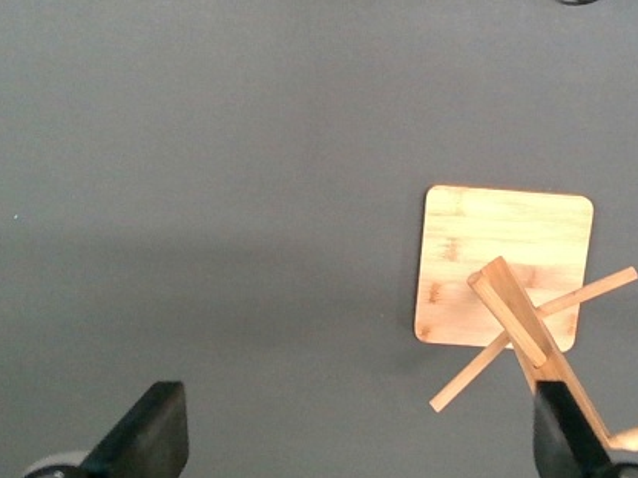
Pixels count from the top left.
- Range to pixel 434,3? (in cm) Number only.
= 51.8
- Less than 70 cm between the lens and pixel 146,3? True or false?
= true
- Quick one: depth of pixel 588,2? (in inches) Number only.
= 19.7
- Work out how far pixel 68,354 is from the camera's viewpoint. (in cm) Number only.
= 65.7
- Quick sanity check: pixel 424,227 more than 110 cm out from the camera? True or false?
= false
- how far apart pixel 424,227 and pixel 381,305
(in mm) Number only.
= 94
